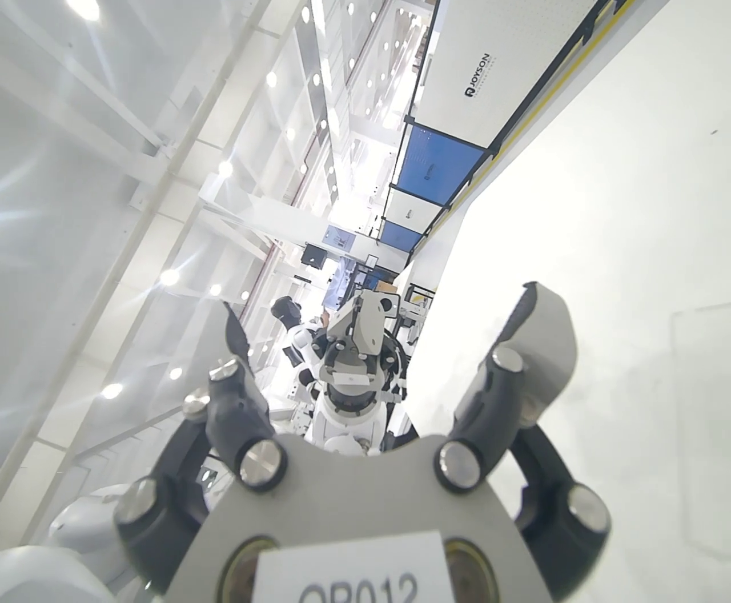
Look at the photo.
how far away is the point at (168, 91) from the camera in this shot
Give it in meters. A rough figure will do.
3.9
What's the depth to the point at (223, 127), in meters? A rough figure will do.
4.7
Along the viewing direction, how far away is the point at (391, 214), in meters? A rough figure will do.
4.3
